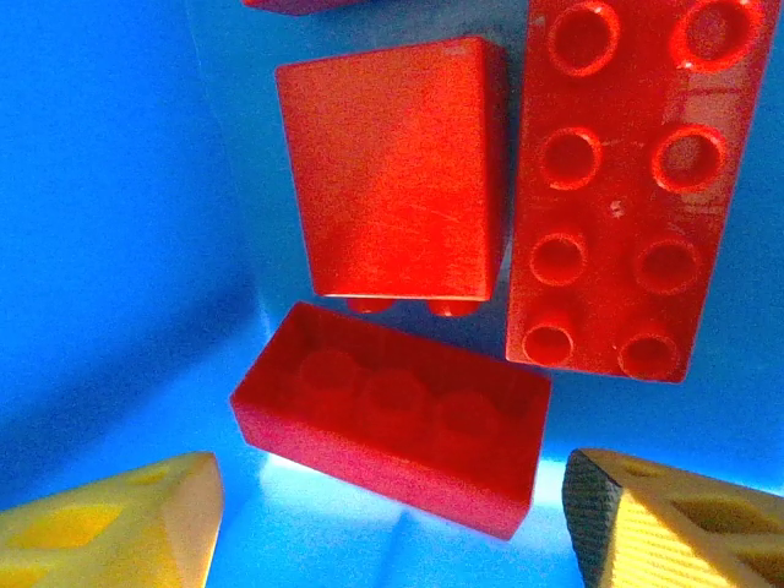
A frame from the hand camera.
Would pulling the small red plastic brick at pixel (420, 422) toward the red lego at pixel (641, 91) mean dragging it to the right in the image?
Answer: yes
If a cloth were dragged sideways across the view toward the right, which would be the final one it met, the red lego at pixel (641, 91) or the small red plastic brick at pixel (420, 422)?
Answer: the red lego
